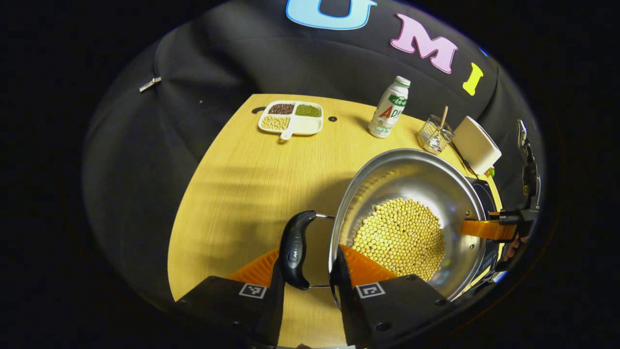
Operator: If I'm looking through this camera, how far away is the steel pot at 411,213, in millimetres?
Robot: 212
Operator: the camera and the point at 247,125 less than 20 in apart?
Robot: Yep.
